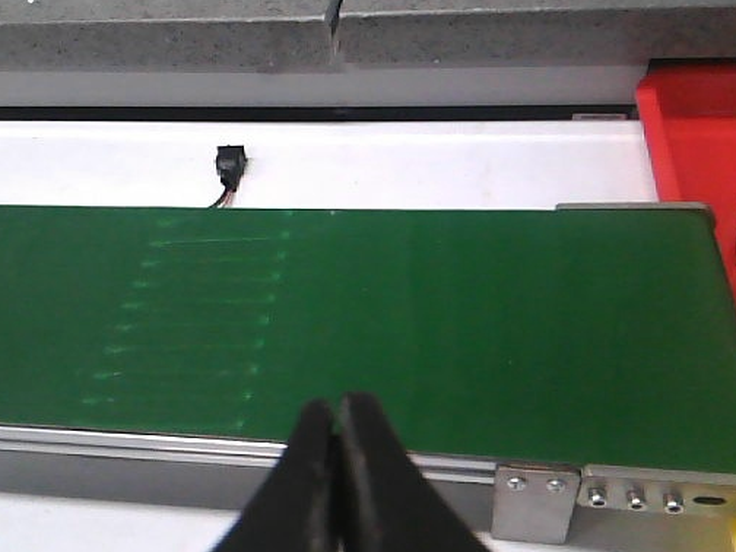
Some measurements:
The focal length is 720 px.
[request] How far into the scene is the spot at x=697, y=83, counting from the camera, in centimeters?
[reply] About 51.5 centimeters.
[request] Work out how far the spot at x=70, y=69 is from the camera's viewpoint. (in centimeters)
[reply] About 56.2 centimeters.
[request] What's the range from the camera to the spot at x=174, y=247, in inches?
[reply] About 15.5 inches.
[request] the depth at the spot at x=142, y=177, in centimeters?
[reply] About 55.1 centimeters.
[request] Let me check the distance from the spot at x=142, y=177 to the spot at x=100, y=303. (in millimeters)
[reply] About 203 millimeters.
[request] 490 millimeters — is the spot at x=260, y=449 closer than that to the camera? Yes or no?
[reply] Yes.
